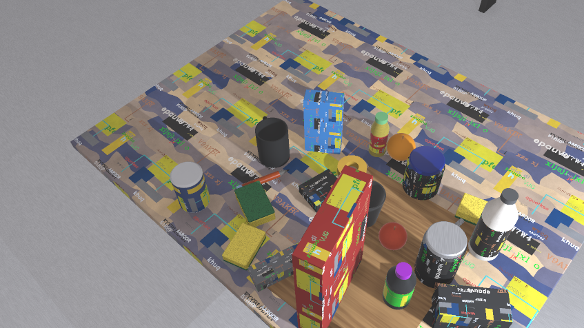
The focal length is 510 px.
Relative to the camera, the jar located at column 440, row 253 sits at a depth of 958 millimetres.
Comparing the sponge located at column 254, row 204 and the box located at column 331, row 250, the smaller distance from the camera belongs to the box.
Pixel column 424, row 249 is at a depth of 991 millimetres.
